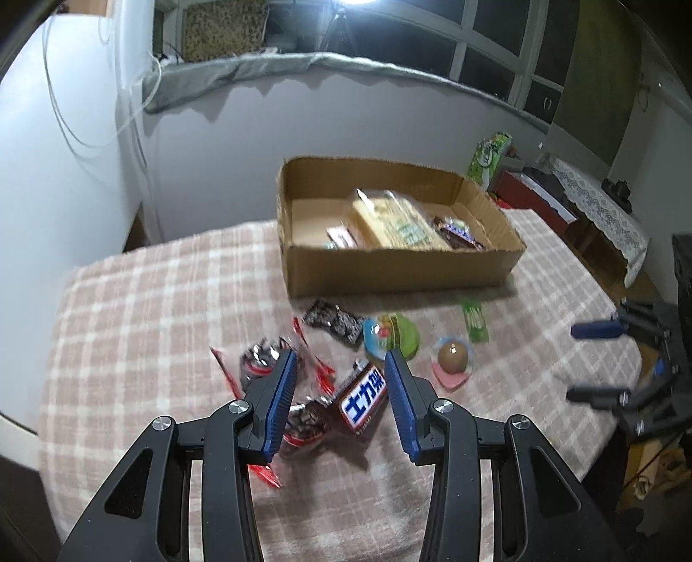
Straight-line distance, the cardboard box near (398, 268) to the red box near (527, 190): 0.83 meters.
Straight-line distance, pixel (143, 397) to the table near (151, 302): 0.10 meters.
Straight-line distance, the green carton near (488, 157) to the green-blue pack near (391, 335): 0.91 meters.
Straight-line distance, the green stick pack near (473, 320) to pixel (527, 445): 0.20 meters.
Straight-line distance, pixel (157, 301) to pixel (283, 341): 0.14 meters.
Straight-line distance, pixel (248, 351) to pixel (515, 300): 0.29 meters.
